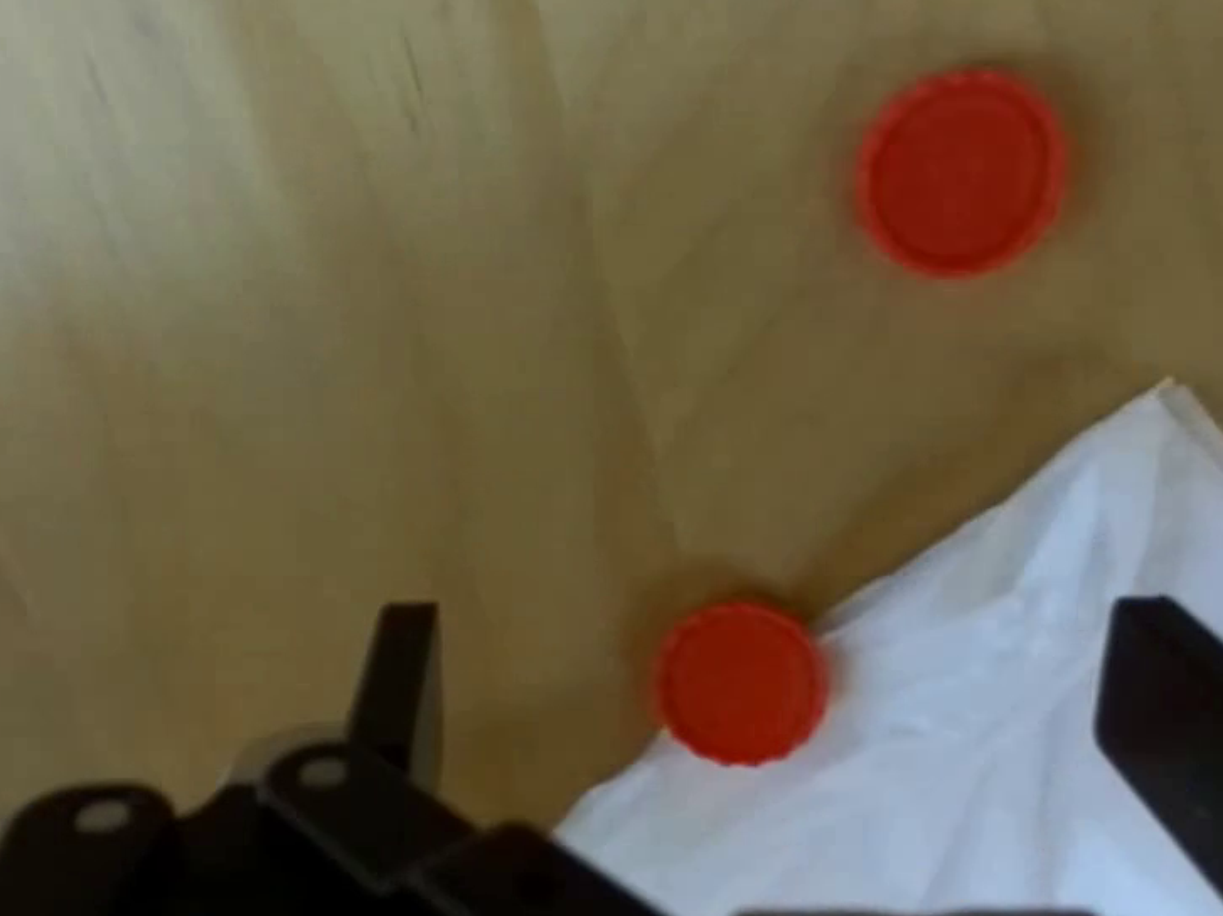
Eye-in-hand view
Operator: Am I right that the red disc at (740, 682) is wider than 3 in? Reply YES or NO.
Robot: NO
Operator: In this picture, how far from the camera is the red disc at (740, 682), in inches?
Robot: 8.9 in
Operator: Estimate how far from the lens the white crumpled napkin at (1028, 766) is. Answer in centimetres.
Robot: 23.7 cm
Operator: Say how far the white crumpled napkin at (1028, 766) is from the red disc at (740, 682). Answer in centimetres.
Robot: 6.0 cm
